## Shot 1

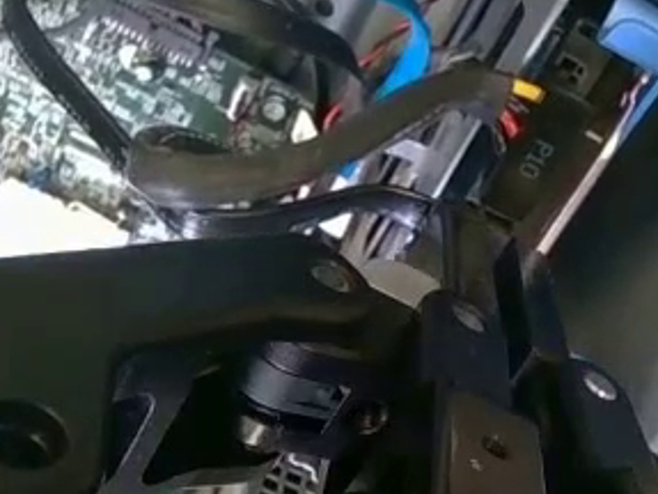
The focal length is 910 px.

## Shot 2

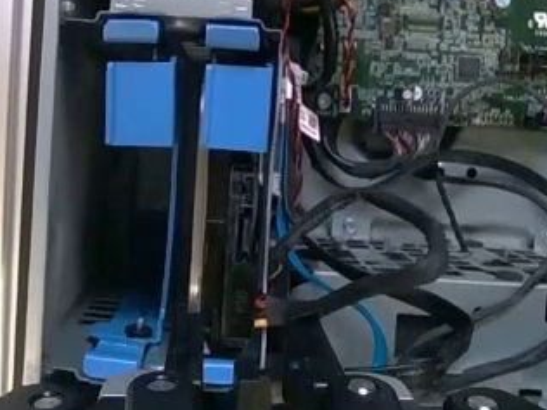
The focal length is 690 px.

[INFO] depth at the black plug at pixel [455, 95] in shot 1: 14.7 cm
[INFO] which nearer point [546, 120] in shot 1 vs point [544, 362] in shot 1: Point [544, 362] in shot 1
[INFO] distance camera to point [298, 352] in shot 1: 10.5 cm
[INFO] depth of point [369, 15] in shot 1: 28.9 cm
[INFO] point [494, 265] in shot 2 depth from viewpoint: 32.6 cm
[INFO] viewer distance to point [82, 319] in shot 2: 25.2 cm
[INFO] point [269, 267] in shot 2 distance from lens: 23.4 cm
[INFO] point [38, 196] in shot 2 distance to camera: 19.3 cm
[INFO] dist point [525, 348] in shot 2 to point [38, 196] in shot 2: 20.3 cm
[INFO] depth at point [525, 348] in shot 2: 29.2 cm
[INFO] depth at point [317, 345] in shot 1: 10.6 cm
